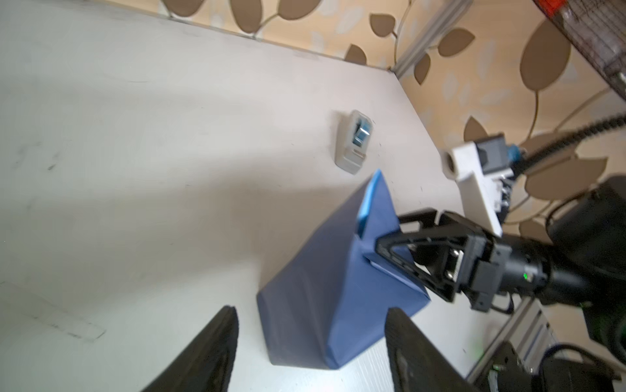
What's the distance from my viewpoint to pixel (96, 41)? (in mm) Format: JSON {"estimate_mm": 315}
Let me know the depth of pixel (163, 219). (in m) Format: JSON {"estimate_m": 0.262}
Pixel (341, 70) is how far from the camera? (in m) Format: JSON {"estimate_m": 0.598}
